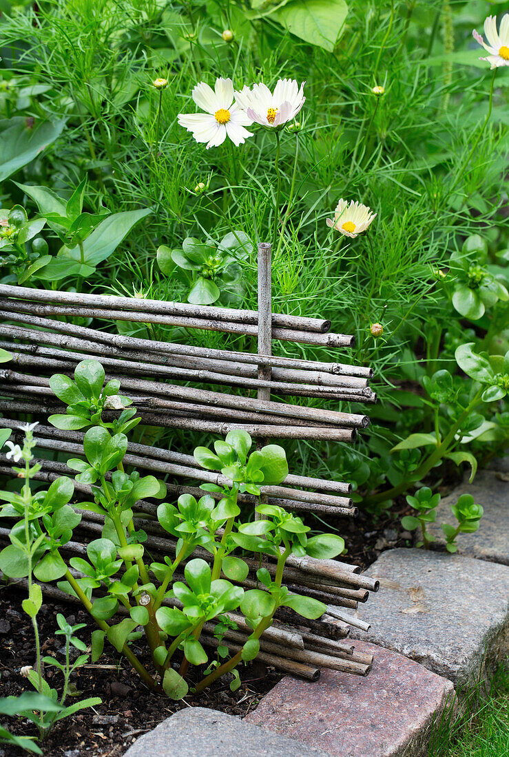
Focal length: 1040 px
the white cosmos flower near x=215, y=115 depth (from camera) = 84 cm
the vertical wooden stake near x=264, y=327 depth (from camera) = 75 cm
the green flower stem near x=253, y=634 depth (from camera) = 72 cm
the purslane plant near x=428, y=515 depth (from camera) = 93 cm
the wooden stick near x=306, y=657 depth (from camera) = 75 cm
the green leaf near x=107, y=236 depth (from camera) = 87 cm
